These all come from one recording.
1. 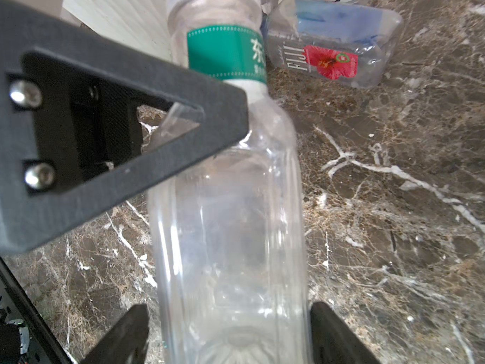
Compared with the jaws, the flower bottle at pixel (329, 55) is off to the right.
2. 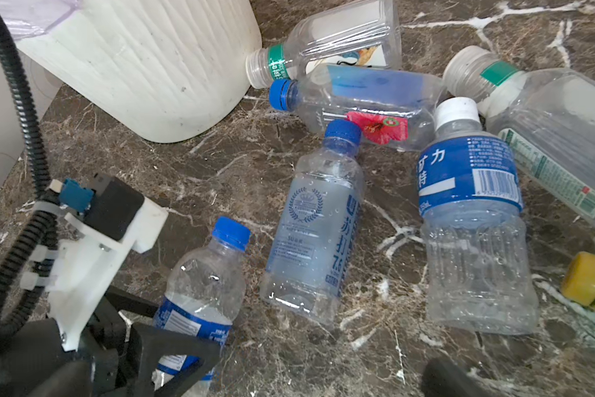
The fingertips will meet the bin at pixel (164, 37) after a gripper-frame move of 7.9 centimetres left, 5.6 centimetres up and 27.0 centimetres forward.
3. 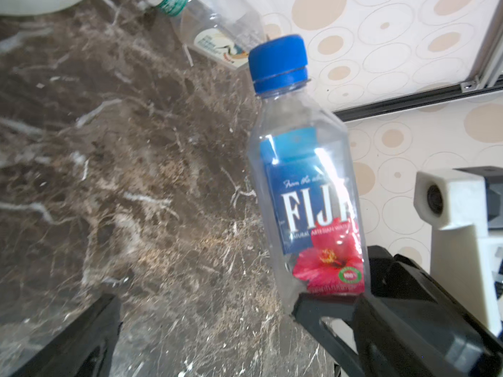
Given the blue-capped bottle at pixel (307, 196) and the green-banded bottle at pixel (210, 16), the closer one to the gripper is the blue-capped bottle.
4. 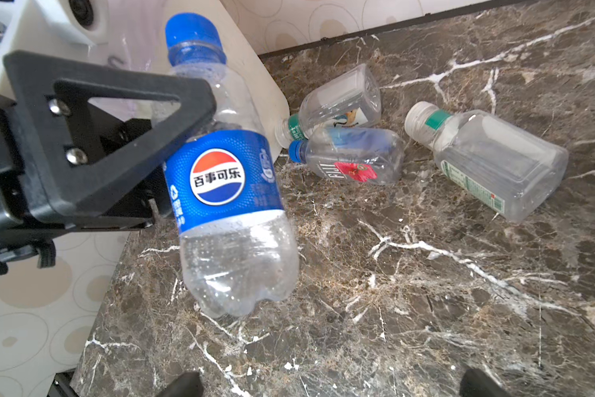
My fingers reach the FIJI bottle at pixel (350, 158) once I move 2.7 centimetres right, 1.6 centimetres up and 25.8 centimetres forward.
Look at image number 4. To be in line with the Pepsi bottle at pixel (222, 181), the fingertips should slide 5.3 centimetres left.
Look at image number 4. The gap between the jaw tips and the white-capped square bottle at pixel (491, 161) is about 23.3 centimetres.
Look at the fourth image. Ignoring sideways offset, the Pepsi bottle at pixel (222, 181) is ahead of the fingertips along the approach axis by 7.0 centimetres.
